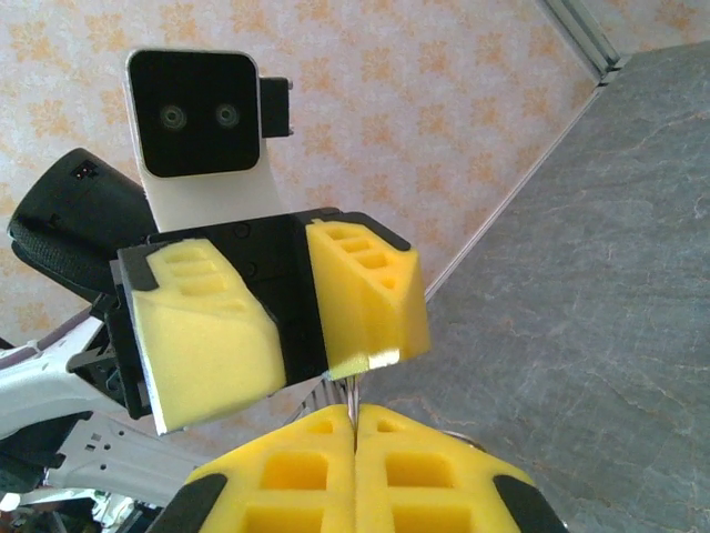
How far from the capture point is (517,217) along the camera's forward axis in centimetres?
63.8

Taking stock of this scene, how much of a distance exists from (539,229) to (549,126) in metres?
0.26

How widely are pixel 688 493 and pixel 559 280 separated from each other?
247 mm

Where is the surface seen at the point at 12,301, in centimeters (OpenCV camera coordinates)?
(-52.9, 5.9, 65.5)

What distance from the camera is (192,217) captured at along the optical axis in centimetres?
16.4

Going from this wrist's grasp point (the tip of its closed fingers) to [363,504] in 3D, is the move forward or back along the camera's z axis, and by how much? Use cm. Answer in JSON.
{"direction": "back", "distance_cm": 3.6}

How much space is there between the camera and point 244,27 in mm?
603

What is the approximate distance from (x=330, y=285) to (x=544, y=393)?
0.39 m

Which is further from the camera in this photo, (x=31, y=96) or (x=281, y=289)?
(x=31, y=96)

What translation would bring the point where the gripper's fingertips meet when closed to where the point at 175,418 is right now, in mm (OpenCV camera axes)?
(-37, -4, -7)

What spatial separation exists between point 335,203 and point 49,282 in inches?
18.00

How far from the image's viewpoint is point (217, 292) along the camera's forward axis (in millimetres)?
103

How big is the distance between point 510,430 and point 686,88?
0.46 m

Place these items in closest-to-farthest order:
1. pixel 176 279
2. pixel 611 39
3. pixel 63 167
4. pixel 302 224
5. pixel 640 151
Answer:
pixel 176 279 < pixel 302 224 < pixel 63 167 < pixel 640 151 < pixel 611 39

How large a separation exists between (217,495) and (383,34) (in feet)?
2.28

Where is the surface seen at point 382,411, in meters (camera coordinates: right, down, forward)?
(0.004, 0.029, 0.086)

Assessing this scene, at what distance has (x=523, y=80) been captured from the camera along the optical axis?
707mm

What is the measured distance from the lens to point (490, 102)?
2.326 ft

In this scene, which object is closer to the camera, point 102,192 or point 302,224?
point 302,224

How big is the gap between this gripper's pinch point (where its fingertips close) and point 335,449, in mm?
23

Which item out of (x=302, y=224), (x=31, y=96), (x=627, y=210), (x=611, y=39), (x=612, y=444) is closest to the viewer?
(x=302, y=224)

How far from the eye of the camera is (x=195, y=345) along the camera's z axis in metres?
0.09

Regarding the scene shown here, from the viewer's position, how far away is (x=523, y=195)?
658 mm

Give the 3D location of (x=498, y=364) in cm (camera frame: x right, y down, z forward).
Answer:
(16.2, 11.9, 50.4)

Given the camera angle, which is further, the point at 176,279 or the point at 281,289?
the point at 281,289

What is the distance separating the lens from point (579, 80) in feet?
2.37

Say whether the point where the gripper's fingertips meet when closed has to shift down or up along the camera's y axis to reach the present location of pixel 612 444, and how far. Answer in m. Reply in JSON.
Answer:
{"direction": "down", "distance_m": 0.115}
